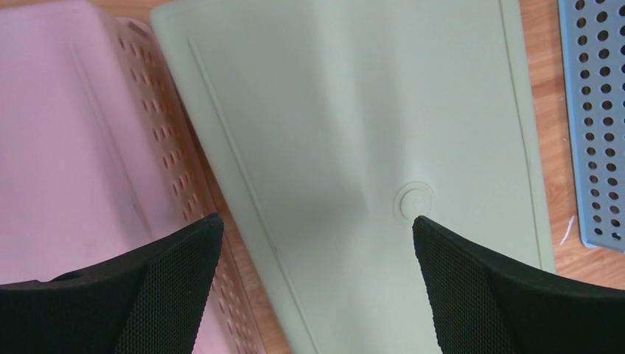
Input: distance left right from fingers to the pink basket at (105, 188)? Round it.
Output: left by 9 cm
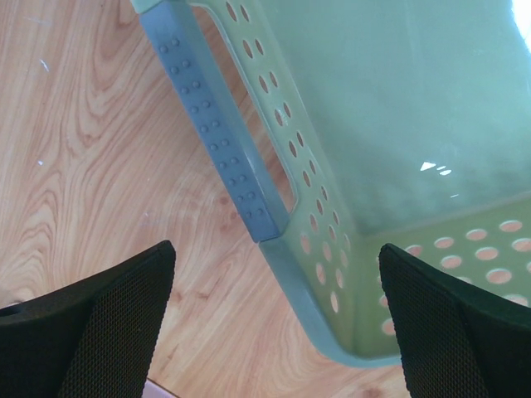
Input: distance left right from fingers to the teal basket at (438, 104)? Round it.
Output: right by 8 cm
